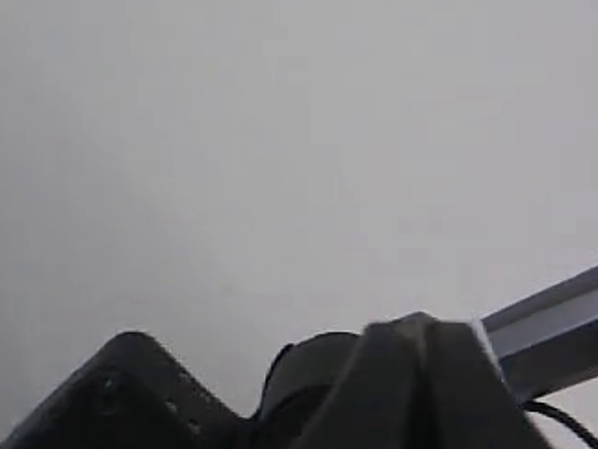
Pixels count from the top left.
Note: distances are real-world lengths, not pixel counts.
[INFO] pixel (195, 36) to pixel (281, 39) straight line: 8.9 centimeters
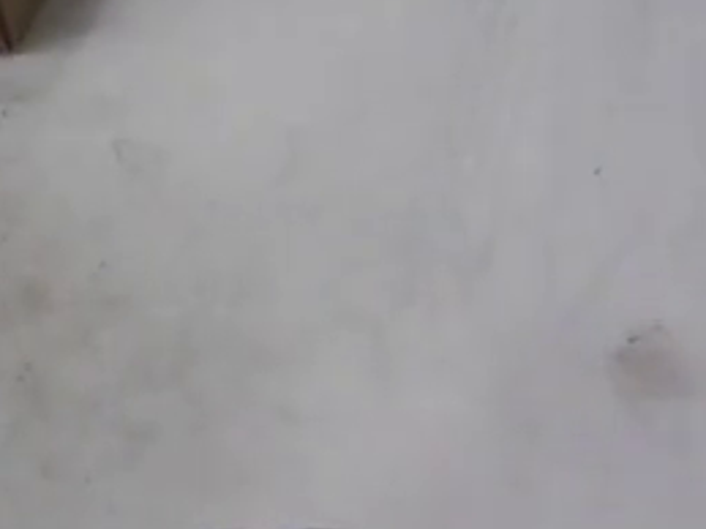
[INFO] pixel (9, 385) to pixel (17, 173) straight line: 7.6 centimeters
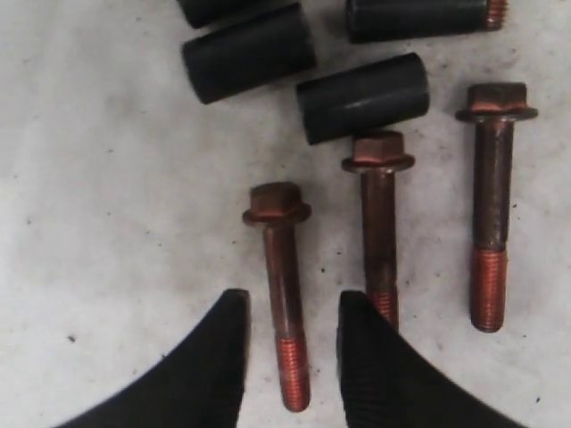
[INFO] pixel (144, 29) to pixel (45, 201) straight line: 6.2 centimeters
